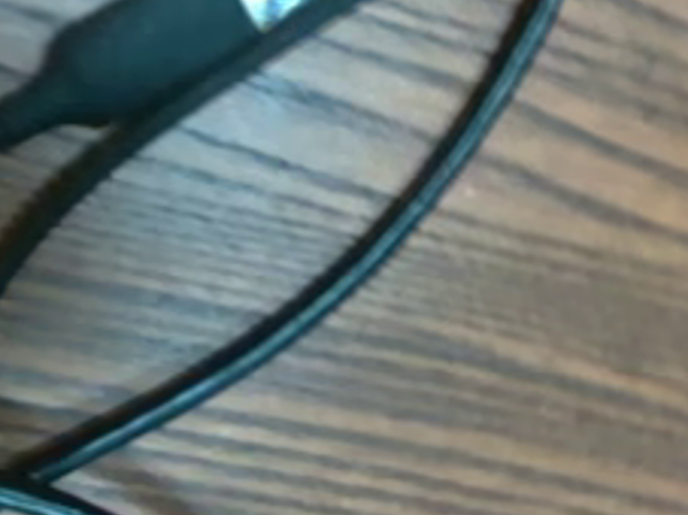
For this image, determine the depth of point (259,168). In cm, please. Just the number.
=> 14.7
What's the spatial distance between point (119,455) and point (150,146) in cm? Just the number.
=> 4.6
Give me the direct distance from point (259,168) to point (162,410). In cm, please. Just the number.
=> 3.9
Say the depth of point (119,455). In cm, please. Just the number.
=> 14.3
